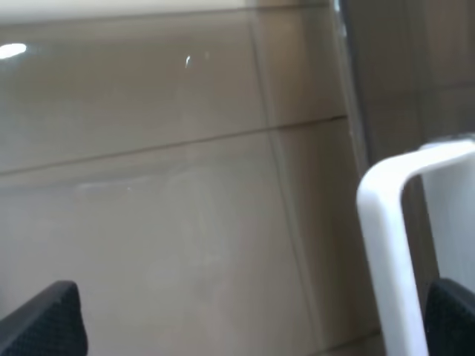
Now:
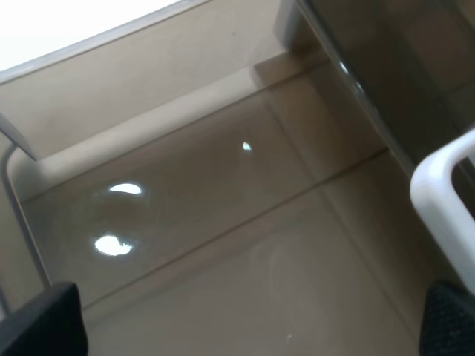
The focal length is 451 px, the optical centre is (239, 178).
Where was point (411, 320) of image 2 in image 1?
[299, 276]
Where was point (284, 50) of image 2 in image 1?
out of view
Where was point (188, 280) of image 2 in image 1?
[103, 184]
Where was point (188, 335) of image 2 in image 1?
[87, 238]
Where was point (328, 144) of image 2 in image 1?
[283, 93]
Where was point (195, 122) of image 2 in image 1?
[158, 19]
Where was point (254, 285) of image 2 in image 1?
[169, 208]
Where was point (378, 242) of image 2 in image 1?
[296, 200]
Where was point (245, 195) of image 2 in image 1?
[187, 116]
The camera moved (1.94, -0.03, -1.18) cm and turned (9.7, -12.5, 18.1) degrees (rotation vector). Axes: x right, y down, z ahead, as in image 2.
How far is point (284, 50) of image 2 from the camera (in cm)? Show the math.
Same point in image 1: out of view, so can't triangulate
Depth by eye ≈ 27.6 cm
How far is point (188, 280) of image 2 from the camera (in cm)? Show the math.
Same point in image 1: (103, 184)
Lens distortion: small
Without the rotation = (103, 184) rotated by (-9.7, 12.5, -18.1) degrees = (222, 285)
Parallax in x = 222 - 188 = 34 px
Pixels from centre = 222 - 239 = -17 px
Depth = (focal length · move right - pixels from centre · move ahead) / parallax = (451 · 1.94 - (-17) · (-1.18)) / 34 = (874.94 - 20.06) / 34 = 854.88 / 34 = 25.1 cm
